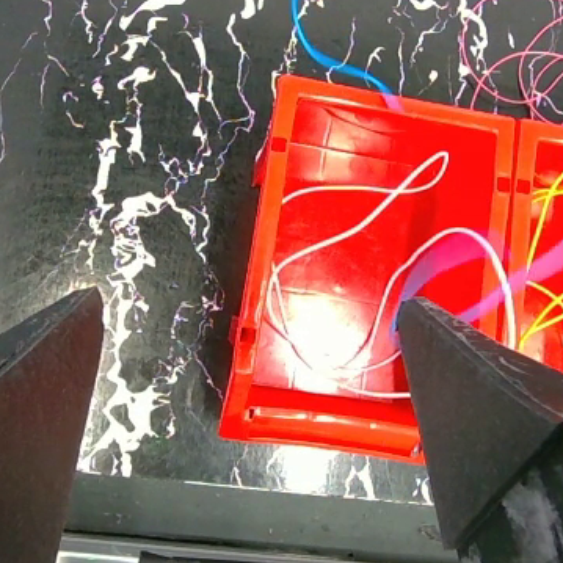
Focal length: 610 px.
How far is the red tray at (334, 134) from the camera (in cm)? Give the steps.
True span: about 17.2 cm
Edge pixels: (341, 449), (395, 112)
Span in pixels = sqrt((395 - 341)^2 + (449 - 112)^2) = 341 px
Distance = focal length * true span / span in pixels = 610 * 17.2 / 341 = 30.8 cm
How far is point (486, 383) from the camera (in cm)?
9.9
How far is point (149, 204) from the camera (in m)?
0.354
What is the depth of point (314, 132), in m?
0.334
